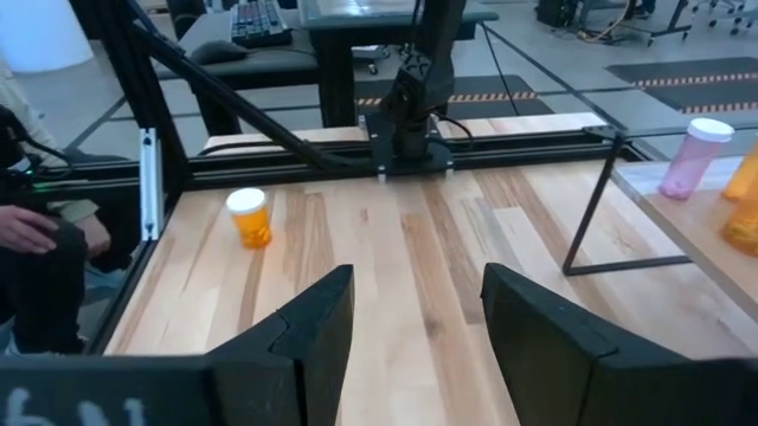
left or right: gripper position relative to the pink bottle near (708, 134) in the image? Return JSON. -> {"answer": "left"}
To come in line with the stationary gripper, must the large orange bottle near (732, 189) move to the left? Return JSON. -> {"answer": true}
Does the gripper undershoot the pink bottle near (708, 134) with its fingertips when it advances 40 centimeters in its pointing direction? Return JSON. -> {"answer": false}
